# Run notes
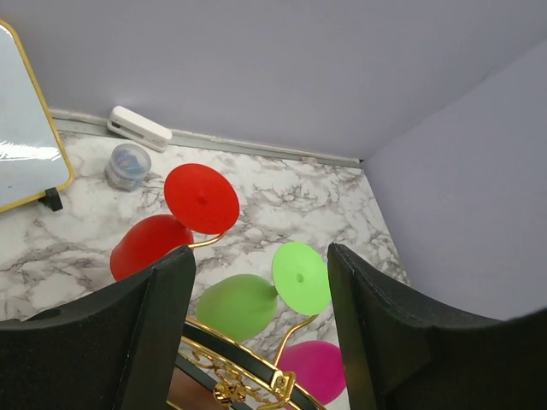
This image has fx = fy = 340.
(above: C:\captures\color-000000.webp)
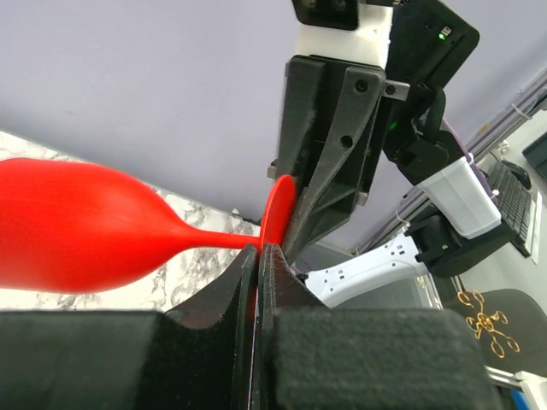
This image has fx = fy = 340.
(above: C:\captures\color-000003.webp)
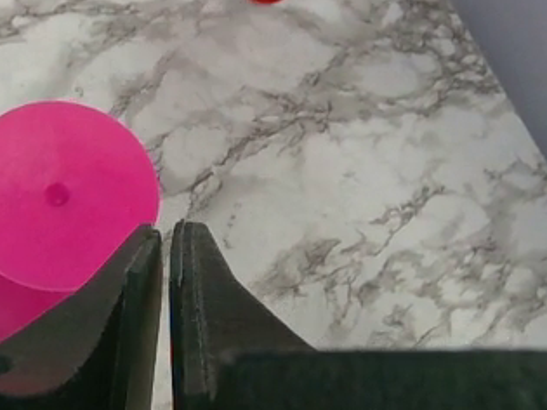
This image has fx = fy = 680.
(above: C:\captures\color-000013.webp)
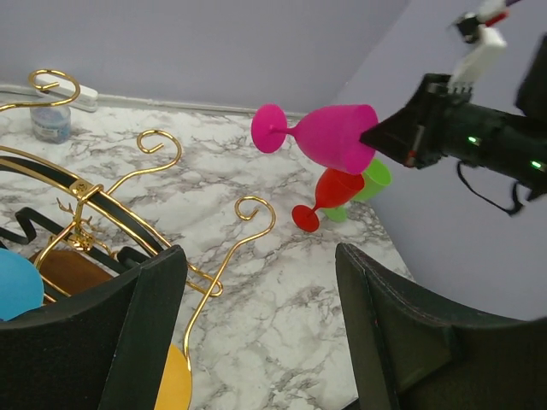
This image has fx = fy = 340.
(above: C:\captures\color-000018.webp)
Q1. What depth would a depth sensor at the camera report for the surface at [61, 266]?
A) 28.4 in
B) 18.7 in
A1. B

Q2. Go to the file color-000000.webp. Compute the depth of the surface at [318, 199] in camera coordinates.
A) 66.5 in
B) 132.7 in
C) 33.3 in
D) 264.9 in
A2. C

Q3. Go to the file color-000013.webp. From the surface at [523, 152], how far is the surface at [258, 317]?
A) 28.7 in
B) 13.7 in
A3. A

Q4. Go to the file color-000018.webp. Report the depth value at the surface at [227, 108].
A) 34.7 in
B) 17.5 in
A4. A

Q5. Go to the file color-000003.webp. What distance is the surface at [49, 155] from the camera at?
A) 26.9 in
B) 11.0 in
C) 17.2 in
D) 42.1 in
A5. A

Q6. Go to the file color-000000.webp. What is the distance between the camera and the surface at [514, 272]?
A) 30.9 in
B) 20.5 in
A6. A

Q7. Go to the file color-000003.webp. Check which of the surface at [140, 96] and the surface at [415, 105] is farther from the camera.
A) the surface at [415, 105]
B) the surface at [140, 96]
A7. B

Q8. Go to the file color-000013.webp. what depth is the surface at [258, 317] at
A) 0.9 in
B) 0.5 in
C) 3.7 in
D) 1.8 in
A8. C

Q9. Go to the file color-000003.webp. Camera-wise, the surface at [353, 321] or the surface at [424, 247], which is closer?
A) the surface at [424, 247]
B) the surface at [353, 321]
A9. B

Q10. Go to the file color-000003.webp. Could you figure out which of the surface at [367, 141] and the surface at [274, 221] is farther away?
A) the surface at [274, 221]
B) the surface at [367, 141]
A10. B

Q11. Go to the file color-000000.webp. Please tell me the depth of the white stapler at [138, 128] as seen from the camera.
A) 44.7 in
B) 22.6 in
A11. B

